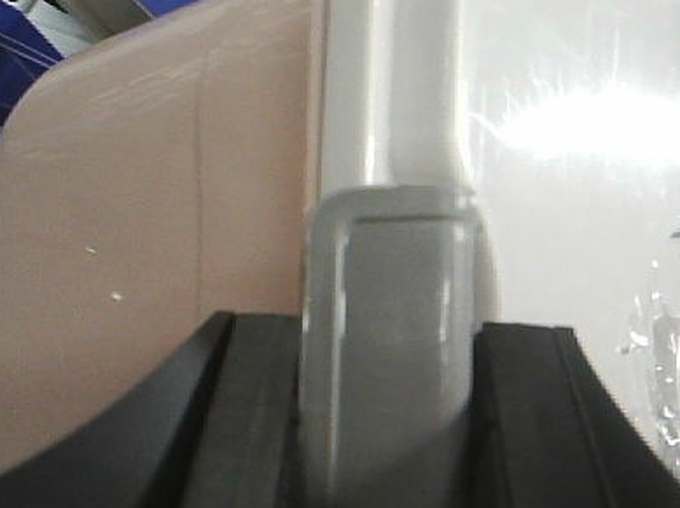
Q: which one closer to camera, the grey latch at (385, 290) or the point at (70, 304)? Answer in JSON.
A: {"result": "grey latch at (385, 290)"}
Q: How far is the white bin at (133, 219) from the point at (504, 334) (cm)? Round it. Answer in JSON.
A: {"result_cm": 8}
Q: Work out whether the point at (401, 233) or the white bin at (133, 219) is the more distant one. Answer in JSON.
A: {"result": "white bin at (133, 219)"}
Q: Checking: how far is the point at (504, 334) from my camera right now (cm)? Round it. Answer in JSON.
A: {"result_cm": 11}
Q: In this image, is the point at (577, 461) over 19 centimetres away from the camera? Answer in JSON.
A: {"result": false}
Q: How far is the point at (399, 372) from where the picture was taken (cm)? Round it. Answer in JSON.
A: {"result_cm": 10}
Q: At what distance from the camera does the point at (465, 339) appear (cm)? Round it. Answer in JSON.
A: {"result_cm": 10}
